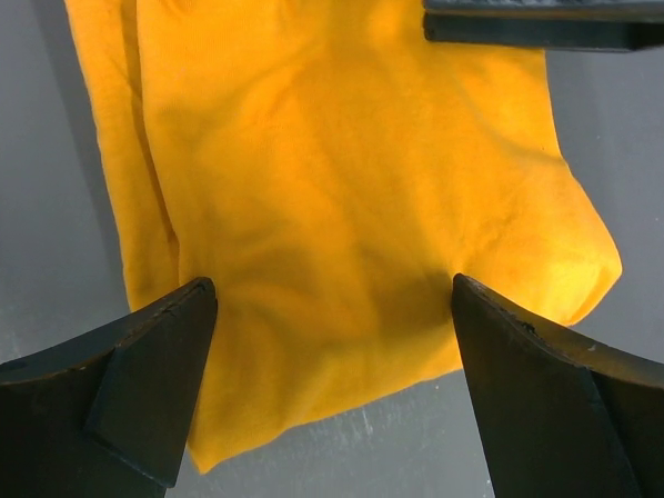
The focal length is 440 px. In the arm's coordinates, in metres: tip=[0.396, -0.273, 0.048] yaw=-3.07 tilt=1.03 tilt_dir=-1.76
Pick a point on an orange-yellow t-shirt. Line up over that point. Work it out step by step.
Orange-yellow t-shirt: pixel (319, 159)
Where the gripper would land: (331, 287)
Error right in the image ~ -0.005 m
Error up in the image ~ 0.044 m
Image right, in the arm's axes = (cos(yaw), sin(yaw)) = (cos(-3.07), sin(-3.07)) = (-0.997, -0.072)
Image up, in the arm's axes = (-sin(yaw), cos(yaw)) = (0.072, -0.997)
Move = error right * image right + error up * image up = -0.005 * (-0.997, -0.072) + 0.044 * (0.072, -0.997) = (0.008, -0.044) m
Goal = tip + move = (0.396, -0.273) + (0.008, -0.044) = (0.404, -0.317) m
Distance to move = sqrt(0.008**2 + (-0.044)**2) = 0.045 m
Already lined up (within 0.02 m)? 0.045 >= 0.02, so no
